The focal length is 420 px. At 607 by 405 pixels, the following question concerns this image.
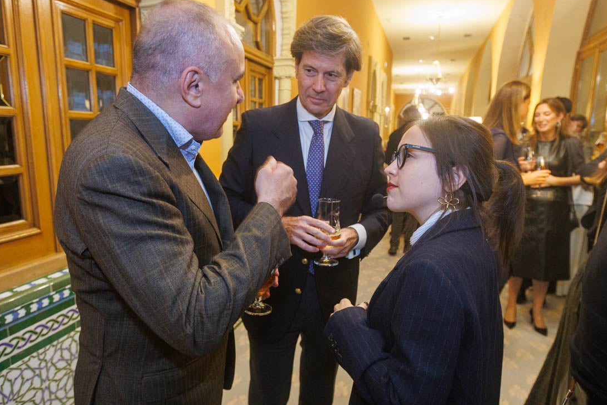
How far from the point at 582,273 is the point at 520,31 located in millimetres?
9000

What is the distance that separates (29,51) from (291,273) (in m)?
1.35

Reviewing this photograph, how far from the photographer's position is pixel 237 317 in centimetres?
84

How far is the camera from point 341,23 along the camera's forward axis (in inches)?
62.2

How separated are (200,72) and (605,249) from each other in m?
1.08

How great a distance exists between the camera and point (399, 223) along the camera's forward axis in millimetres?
5596

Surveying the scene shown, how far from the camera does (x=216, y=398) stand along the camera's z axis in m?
1.10

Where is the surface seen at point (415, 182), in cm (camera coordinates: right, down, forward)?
(28, -5, 107)

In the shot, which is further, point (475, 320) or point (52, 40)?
point (52, 40)

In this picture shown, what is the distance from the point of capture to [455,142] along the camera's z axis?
1026 millimetres

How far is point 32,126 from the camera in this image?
166 cm

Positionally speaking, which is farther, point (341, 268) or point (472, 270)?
point (341, 268)

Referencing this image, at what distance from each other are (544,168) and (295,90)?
7.83ft

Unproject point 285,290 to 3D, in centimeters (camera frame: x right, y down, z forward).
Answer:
(-7, 33, 153)

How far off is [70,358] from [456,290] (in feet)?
5.46

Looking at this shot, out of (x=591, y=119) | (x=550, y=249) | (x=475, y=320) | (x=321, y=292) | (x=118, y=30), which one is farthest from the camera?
(x=591, y=119)

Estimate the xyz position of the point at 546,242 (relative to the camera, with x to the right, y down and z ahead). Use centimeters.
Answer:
(194, 33, 340)

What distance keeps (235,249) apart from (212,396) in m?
0.47

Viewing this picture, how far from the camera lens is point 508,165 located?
1123mm

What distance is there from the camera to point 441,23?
11.0 m

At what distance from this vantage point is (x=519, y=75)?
9.82 m

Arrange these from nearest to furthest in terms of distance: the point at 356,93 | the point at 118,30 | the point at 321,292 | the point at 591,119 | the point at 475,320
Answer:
the point at 475,320, the point at 321,292, the point at 118,30, the point at 591,119, the point at 356,93

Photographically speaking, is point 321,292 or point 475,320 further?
point 321,292
